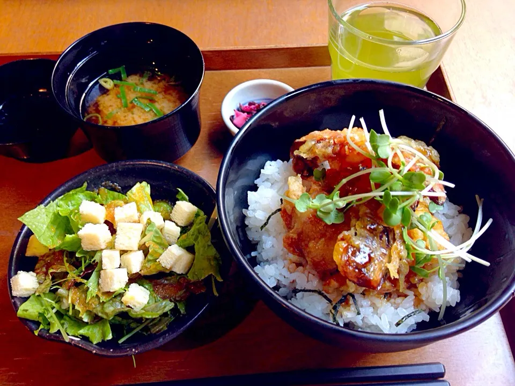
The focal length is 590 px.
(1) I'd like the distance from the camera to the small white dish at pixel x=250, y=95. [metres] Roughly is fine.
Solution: about 0.47m
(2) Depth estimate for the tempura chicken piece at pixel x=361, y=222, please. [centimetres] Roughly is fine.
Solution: about 32cm
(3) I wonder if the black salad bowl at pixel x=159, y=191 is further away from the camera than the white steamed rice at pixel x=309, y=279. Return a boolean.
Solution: true
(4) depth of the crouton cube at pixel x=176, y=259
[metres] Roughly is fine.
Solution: about 0.36m
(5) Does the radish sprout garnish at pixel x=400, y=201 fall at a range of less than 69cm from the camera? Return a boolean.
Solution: true
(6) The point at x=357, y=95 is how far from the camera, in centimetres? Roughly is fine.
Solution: about 36cm
